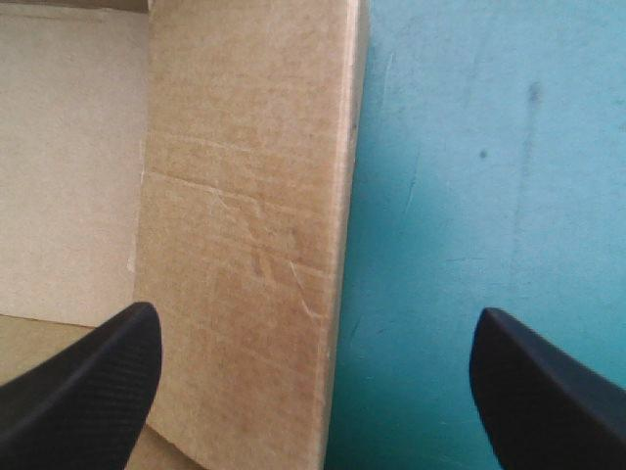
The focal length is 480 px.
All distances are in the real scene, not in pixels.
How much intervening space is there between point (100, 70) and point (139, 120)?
3.4 cm

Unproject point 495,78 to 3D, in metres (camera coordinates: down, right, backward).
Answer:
(-0.066, 0.091, -0.240)

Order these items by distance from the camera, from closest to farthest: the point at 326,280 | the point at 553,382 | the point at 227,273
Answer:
the point at 553,382 < the point at 326,280 < the point at 227,273

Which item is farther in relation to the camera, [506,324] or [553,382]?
[506,324]

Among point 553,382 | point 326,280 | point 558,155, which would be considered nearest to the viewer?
point 553,382

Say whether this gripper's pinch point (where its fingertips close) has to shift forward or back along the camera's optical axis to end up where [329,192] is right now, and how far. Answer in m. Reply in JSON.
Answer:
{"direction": "forward", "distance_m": 0.024}

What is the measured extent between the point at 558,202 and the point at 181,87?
0.612ft

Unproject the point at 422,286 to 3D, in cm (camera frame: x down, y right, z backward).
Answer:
(3.9, 5.8, -25.4)

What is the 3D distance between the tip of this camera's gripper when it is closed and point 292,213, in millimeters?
47

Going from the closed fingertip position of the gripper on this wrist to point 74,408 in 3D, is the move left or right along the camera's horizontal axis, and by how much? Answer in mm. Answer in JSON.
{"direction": "left", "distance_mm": 41}

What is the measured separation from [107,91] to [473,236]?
0.21 meters

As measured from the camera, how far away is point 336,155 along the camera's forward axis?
14.4 centimetres

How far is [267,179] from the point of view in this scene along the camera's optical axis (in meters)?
0.16

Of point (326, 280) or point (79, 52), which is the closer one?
point (326, 280)

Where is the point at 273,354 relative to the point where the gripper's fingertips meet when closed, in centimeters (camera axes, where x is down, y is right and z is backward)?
(1.6, -1.4, -4.2)

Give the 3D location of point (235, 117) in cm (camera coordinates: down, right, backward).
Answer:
(-3.3, -2.6, -16.8)

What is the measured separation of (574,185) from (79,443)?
0.777ft

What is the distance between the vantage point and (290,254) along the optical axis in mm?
158

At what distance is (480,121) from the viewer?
0.24 m

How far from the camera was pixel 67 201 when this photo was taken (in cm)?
27.1

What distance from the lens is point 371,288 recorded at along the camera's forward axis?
258mm

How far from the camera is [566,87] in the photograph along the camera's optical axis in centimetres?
23.7

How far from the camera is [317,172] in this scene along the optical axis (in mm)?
149

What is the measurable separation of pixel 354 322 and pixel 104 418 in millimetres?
180

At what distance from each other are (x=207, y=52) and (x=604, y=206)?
7.89 inches

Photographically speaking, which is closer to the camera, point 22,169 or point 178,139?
point 178,139

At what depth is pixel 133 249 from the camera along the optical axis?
0.884ft
